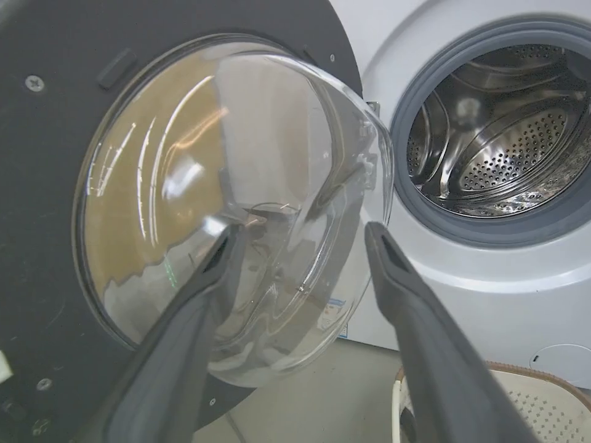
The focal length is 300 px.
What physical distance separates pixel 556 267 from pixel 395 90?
15.68 inches

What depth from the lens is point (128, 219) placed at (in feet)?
0.643

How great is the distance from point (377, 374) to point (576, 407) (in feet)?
1.134

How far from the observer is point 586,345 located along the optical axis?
1.649ft

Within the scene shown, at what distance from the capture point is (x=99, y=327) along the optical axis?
0.214 m

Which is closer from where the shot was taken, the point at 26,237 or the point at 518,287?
the point at 26,237

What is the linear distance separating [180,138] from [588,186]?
56.9 centimetres

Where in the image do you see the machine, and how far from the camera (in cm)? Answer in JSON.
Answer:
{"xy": [535, 296], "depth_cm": 49.3}

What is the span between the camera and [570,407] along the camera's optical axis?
1.425 ft

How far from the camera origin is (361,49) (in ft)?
1.368

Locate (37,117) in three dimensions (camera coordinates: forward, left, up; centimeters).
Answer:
(16.0, 13.6, 5.5)

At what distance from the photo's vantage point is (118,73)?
0.182m

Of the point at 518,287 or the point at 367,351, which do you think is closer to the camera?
the point at 518,287

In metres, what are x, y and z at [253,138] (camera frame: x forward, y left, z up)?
(0.219, 0.031, 0.060)

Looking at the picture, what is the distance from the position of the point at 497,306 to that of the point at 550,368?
0.190 m

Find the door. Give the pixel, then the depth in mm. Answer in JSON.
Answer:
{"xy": [6, 185], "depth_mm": 158}

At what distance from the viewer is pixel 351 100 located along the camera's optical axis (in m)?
0.246

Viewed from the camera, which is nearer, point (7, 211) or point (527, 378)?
point (7, 211)

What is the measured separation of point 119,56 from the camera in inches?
7.08
